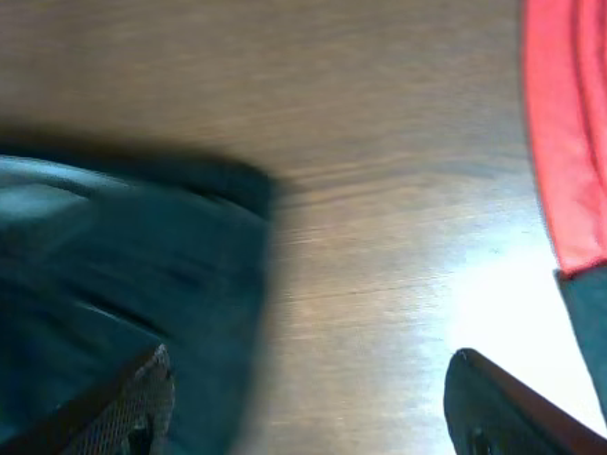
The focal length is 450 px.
Does reaching the dark garment @ x=53, y=266 mean moving the hand left or right?
left
How far does the hand have to reach forward to get level with the dark garment @ x=53, y=266 (centimetres)? Leave out the unit.
21.1
